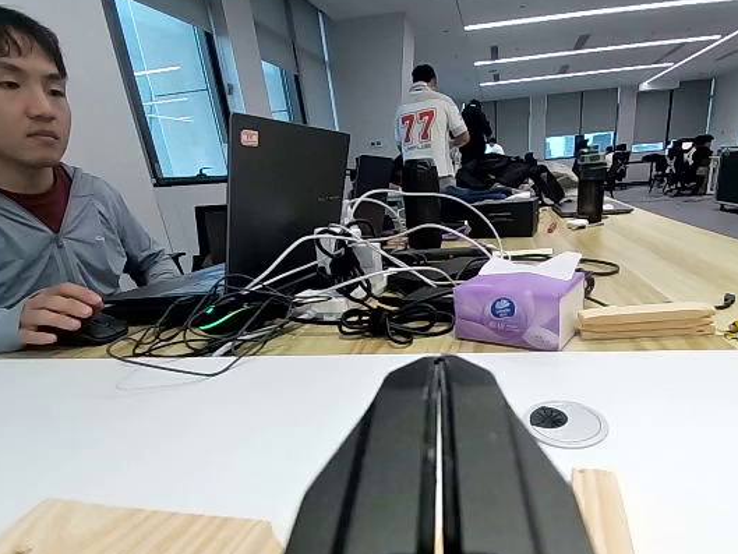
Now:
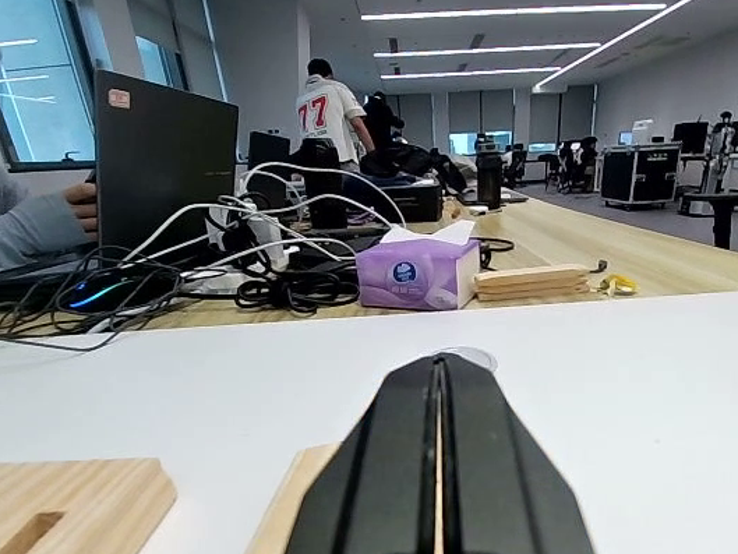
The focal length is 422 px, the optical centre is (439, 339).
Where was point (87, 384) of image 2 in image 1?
[210, 412]
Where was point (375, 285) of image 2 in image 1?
[472, 319]
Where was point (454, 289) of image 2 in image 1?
[555, 329]
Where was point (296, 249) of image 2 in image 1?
[394, 272]
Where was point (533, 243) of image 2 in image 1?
[641, 266]
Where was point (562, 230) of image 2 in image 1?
[676, 251]
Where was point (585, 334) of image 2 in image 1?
[712, 396]
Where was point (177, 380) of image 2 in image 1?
[287, 416]
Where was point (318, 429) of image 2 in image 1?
hidden
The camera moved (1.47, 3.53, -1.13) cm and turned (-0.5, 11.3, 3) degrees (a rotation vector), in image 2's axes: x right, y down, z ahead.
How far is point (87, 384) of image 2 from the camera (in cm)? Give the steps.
In image 1: (210, 412)
Lens distortion: small
Without the rotation = (210, 412) rotated by (0.5, -11.3, -3) degrees = (93, 434)
Disparity in y = 434 − 384 = 50 px
Pixels from centre = 434 − 339 = 95 px
Depth = (focal length × move down − pixels from centre × move ahead) / disparity = (422 × 3.53 − 95 × (-1.13)) / 50 = (1489.66 − (-107.35)) / 50 = 1597.01 / 50 = 31.9 cm
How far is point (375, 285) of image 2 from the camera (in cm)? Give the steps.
In image 1: (472, 319)
Lens distortion: small
Without the rotation = (472, 319) rotated by (0.5, -11.3, -3) degrees = (387, 316)
Disparity in y = 316 − 285 = 31 px
Pixels from centre = 316 − 339 = -23 px
Depth = (focal length × move down − pixels from centre × move ahead) / disparity = (422 × 3.53 − (-23) × (-1.13)) / 31 = (1489.66 − 25.99) / 31 = 1463.67 / 31 = 47.2 cm
